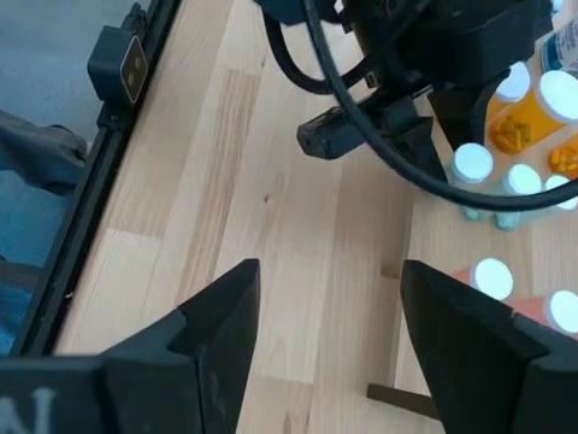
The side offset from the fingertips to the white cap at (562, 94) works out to 20.4 centimeters right.
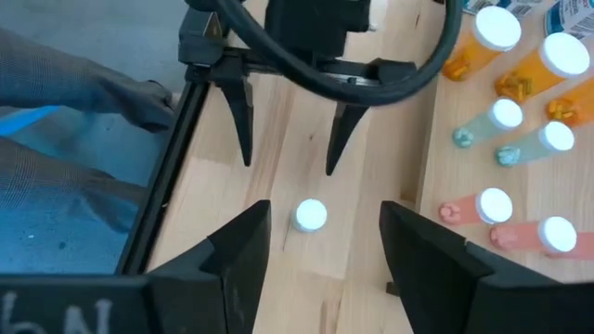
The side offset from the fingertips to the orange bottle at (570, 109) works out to 28.1 centimeters right.
